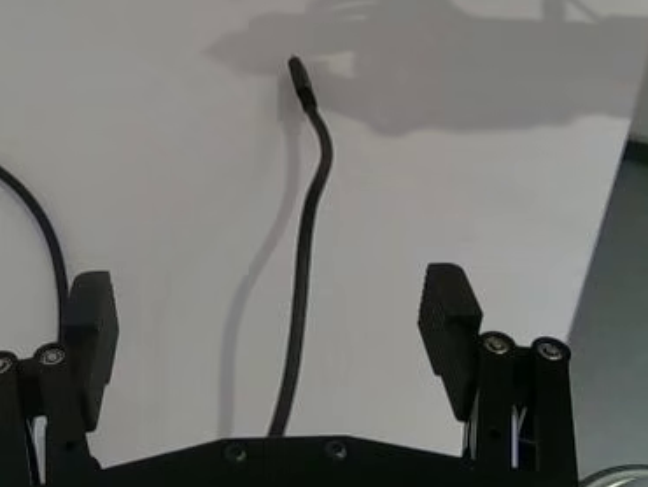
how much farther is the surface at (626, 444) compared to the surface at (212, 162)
Approximately 62.9 cm.
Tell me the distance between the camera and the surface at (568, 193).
Approximately 34.9 cm.
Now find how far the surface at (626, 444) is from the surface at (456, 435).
Approximately 80.1 cm.
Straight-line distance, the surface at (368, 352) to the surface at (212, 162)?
Approximately 12.4 cm.
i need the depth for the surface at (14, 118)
Approximately 34.8 cm.
